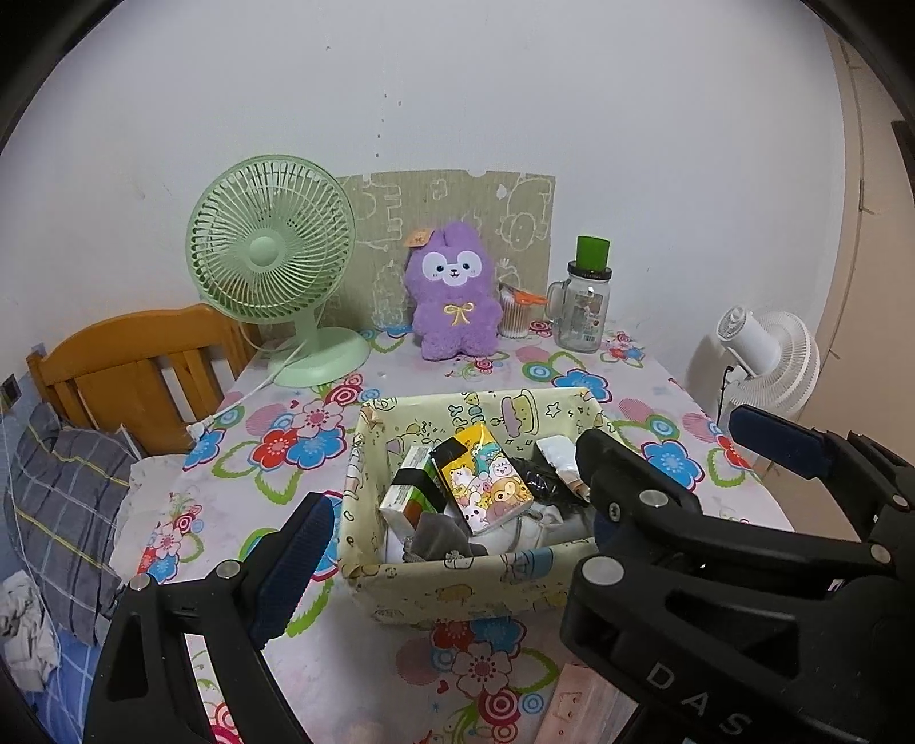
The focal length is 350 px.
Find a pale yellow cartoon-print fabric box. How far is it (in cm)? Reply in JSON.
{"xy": [529, 580], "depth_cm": 17.1}
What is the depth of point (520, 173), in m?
0.500
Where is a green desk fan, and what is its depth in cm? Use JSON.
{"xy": [271, 230], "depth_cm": 31.2}
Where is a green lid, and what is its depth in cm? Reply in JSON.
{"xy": [592, 252], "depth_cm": 46.9}
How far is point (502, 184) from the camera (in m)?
0.510
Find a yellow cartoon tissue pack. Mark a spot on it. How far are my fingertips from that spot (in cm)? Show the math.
Where the fingertips would meet: pixel (461, 492), depth ≈ 13.1 cm
Yellow cartoon tissue pack: pixel (490, 494), depth ≈ 24.1 cm
Forward = object depth − fingertip depth = 24.1 − 13.1 = 11.0 cm
Right of the fingertips ≈ 2.1 cm
Down from the fingertips ≈ 3.2 cm
Distance = √(forward² + right² + down²) = √(11.0² + 2.1² + 3.2²) = 11.6 cm
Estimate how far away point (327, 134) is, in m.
0.417
